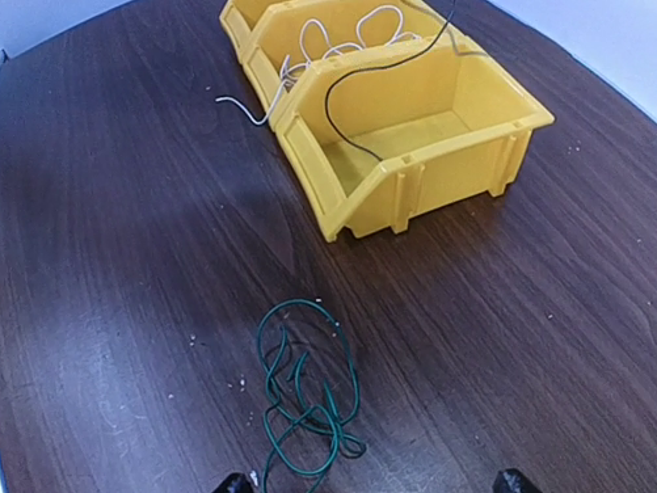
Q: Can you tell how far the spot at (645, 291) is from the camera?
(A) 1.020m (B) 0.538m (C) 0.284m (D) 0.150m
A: (C)
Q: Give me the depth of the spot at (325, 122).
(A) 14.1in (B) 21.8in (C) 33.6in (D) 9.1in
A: (A)
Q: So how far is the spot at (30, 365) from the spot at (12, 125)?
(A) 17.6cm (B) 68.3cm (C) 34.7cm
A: (C)
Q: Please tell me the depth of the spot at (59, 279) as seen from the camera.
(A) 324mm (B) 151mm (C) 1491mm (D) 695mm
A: (A)
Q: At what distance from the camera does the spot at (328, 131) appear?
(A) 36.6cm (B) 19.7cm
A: (A)
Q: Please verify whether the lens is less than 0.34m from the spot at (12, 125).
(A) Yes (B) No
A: (B)
